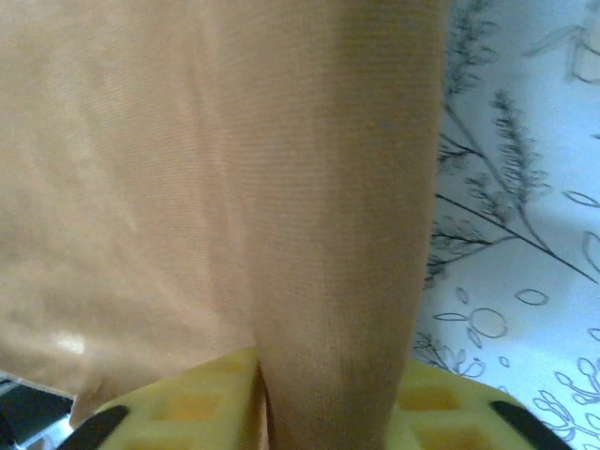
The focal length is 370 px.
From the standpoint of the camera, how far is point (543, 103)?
0.243 ft

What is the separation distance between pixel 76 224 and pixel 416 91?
17.5 cm

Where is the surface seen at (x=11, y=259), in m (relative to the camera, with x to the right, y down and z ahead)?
(-0.174, 0.021, 0.216)

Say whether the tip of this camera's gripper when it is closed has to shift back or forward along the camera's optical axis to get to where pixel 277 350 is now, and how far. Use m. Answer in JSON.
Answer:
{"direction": "back", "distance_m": 0.021}

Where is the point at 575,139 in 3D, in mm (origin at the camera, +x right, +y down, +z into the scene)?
(55, -17, 73)

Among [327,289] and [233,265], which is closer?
[327,289]

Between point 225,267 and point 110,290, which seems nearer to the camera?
point 225,267

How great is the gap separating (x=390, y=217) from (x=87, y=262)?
0.567 feet

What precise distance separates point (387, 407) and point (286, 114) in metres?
0.053

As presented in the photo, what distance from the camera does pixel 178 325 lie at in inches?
6.20

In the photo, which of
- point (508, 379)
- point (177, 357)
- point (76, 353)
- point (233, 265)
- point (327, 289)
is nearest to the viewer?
point (327, 289)

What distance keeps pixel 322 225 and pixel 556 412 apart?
0.085 metres

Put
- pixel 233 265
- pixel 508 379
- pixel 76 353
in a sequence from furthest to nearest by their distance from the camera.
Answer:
pixel 76 353 → pixel 233 265 → pixel 508 379

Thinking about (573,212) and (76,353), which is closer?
(573,212)

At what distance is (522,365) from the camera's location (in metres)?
0.095

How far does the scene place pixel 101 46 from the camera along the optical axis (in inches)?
5.18

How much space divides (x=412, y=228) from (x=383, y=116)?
20mm

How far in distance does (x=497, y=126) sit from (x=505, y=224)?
0.023 metres

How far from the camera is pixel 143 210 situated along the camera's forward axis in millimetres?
146

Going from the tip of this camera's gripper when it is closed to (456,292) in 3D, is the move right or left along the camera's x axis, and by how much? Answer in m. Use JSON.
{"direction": "right", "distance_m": 0.041}

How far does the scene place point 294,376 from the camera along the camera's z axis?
0.069 m

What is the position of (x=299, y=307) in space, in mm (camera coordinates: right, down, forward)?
(-1, 15, 67)

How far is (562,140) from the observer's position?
74 mm

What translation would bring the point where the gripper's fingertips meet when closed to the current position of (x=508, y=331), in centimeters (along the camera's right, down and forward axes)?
(5.2, -0.8, 0.1)

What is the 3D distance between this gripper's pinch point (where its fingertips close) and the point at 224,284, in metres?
0.052

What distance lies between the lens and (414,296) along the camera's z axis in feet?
0.232

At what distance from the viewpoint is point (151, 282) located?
6.29 inches
